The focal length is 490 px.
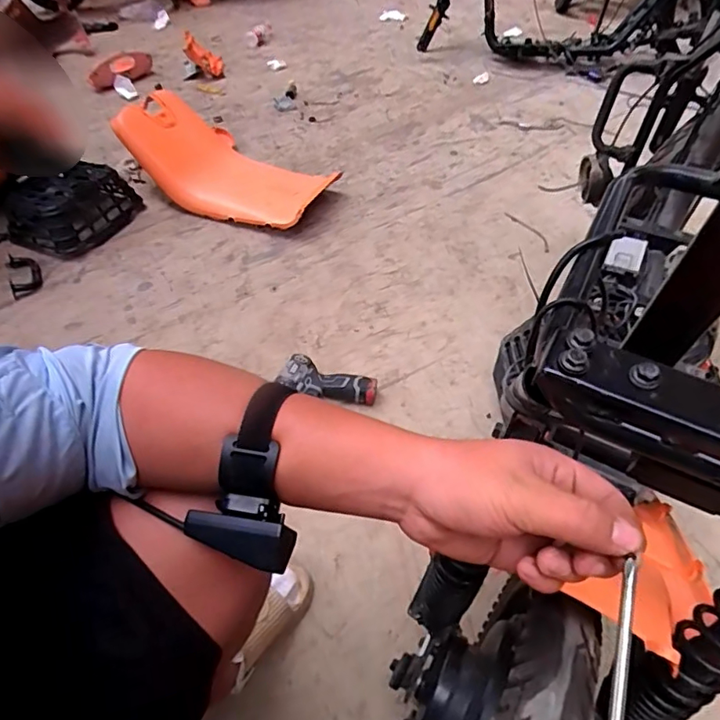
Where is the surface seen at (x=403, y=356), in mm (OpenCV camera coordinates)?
(104, -9, 1155)

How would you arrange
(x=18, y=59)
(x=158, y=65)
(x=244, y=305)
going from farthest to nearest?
(x=158, y=65), (x=18, y=59), (x=244, y=305)

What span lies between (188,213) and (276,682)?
1.296 metres

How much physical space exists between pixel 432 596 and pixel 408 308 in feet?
2.790

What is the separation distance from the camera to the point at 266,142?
1.884m

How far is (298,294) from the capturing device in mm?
1289

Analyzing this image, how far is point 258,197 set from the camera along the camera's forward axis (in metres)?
1.485

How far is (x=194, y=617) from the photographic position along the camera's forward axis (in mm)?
352

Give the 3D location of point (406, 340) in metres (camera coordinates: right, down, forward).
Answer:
(0.113, -0.048, 1.190)

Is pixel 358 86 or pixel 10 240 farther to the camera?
pixel 358 86

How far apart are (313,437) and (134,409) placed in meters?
0.122

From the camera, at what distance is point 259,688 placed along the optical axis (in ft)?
2.347

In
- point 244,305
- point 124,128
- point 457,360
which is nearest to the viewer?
point 457,360

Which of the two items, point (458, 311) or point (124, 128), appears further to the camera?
point (124, 128)

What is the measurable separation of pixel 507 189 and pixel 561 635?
1.595 meters

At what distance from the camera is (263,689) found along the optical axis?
0.715m

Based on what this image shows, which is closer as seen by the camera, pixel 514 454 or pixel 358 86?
pixel 514 454

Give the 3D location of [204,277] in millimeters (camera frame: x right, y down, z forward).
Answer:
(-430, -228, 1340)

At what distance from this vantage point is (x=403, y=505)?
0.294 m

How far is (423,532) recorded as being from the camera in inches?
11.56

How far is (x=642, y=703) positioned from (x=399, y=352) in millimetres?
818

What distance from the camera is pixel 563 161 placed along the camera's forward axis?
5.995ft

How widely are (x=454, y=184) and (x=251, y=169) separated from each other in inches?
27.12
